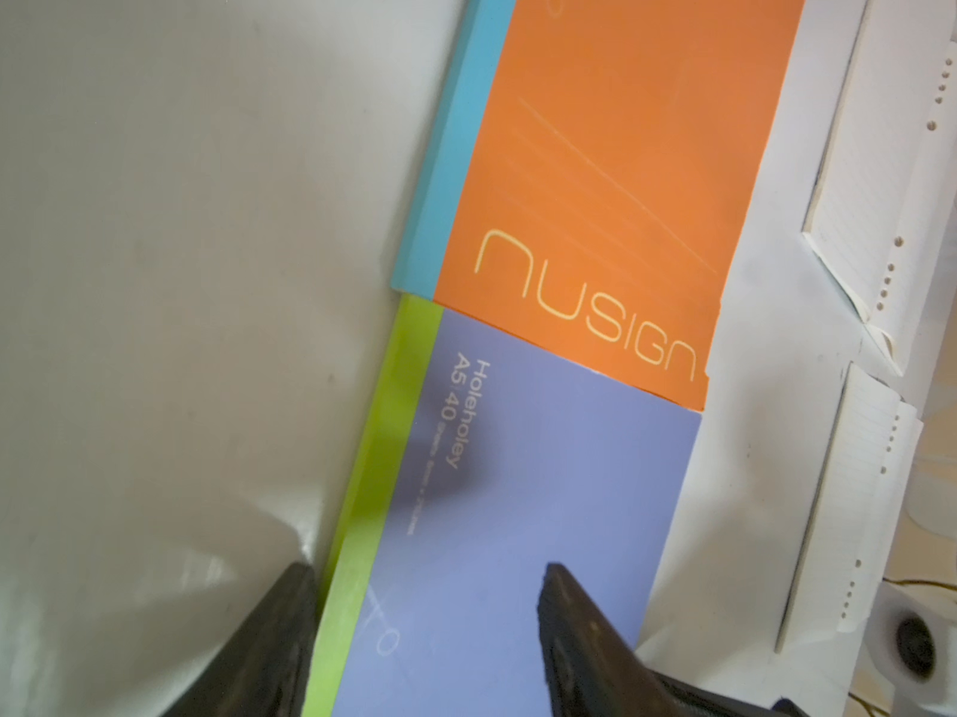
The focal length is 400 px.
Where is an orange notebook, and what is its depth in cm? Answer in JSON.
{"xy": [604, 120], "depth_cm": 12.0}
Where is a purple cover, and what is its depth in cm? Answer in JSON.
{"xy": [544, 469], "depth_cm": 13.4}
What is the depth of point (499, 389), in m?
0.117
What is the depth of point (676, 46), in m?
0.133
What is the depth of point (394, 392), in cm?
10.0
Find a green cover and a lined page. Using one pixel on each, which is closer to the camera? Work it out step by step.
Green cover: pixel (416, 319), depth ≈ 9.9 cm
Lined page: pixel (851, 516), depth ≈ 34.4 cm
Comparison: 9.9 < 34.4
Closer to the camera: green cover
